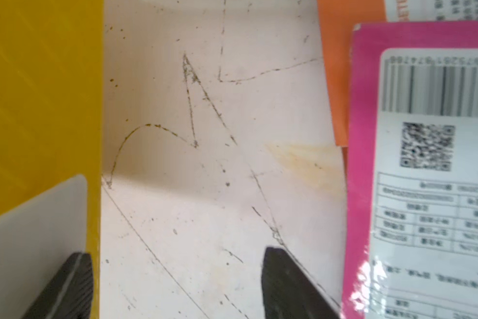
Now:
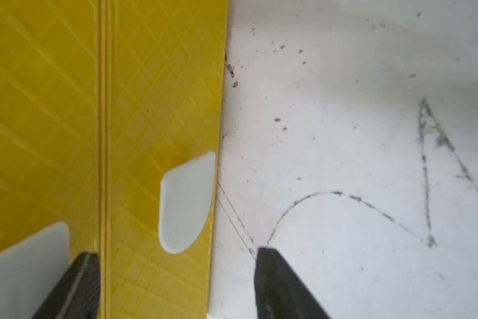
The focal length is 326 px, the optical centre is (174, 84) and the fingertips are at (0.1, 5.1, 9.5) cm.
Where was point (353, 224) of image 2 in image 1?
[158, 144]
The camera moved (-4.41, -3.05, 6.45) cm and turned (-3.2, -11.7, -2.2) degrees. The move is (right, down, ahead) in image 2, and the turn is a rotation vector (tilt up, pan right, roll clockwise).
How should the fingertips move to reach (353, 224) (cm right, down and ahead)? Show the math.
Match in image 1: (158, 144)
Lens distortion: small
With the camera's turn undone = (158, 144) rotated by (3.2, 11.7, 2.2) degrees = (223, 126)
Disparity in x = 223 - 353 = -130 px
Pixels from centre = 223 - 174 = 49 px
Depth = (focal length * move right - pixels from centre * move ahead) / disparity = (326 * (-4.41) - 49 * 6.45) / (-130) = (-1437.66 - 316.05) / (-130) = -1753.71 / (-130) = 13.5 cm
Right of the camera ~ 7.5 cm
Down from the camera ~ 5.4 cm
From the fingertips = (right, down, depth) - fingertips = (7.5, 5.4, 13.5) - (0.1, 5.1, 9.5) = (7.4, 0.3, 4.0) cm
Between the fingers? no
